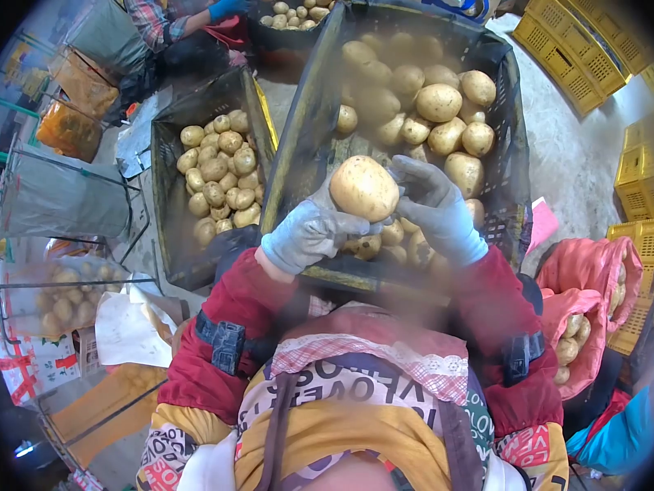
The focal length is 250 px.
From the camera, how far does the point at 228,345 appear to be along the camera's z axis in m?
0.262

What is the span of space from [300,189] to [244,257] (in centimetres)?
18.7

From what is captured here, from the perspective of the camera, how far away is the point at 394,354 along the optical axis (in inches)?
10.28

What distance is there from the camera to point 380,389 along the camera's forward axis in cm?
21.6

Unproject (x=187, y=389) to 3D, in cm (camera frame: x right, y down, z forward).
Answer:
(-15.0, 15.2, 20.5)

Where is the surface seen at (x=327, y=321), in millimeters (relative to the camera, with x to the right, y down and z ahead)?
(0, 109, 347)

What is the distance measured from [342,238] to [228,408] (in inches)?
9.87

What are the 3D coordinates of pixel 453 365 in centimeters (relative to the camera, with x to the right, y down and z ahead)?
(14.5, 13.6, 23.6)

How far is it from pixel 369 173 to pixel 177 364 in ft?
1.098

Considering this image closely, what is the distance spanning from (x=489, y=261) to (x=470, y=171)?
22.6cm

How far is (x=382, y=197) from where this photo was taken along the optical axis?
0.881 ft

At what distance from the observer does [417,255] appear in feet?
1.534

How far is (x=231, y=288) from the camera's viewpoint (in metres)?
0.289

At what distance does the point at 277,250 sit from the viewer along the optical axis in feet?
0.957

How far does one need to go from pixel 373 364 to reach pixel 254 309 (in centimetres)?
15.8

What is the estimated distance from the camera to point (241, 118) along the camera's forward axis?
2.381 ft

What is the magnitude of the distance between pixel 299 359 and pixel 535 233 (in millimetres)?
838

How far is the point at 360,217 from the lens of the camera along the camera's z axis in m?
0.280
